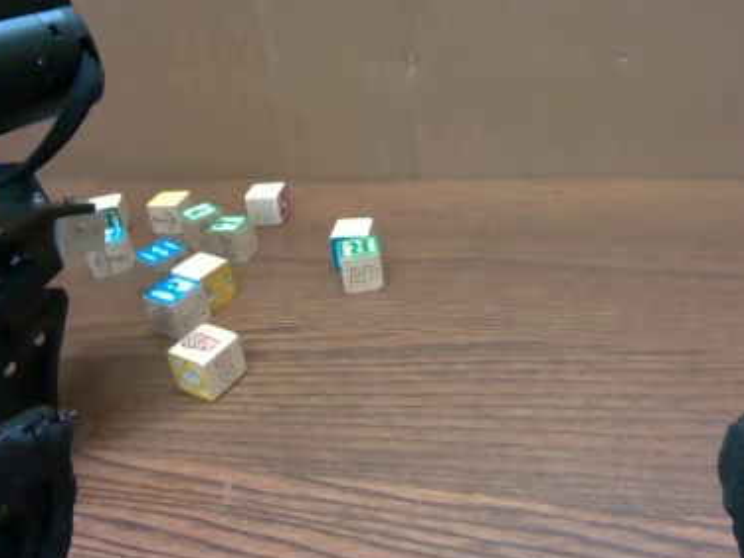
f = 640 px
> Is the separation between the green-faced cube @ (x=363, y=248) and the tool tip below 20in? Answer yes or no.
Yes.
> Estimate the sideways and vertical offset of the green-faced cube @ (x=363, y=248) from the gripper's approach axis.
Left 1.6in; down 5.9in.
